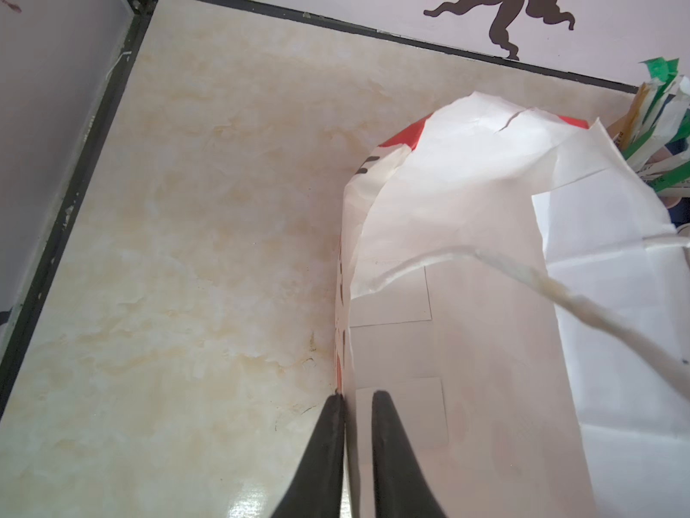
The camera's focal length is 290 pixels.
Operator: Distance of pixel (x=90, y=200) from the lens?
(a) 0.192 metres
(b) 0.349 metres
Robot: b
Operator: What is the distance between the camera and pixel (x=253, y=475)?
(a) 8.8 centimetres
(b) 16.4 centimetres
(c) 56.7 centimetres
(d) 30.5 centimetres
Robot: d
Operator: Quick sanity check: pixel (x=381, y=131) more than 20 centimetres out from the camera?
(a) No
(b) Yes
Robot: b
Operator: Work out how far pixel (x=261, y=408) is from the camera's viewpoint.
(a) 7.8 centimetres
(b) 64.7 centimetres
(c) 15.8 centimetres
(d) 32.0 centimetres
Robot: d
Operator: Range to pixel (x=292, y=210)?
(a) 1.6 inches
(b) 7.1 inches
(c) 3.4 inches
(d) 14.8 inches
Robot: d
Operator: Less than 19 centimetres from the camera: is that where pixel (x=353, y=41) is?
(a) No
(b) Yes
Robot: a
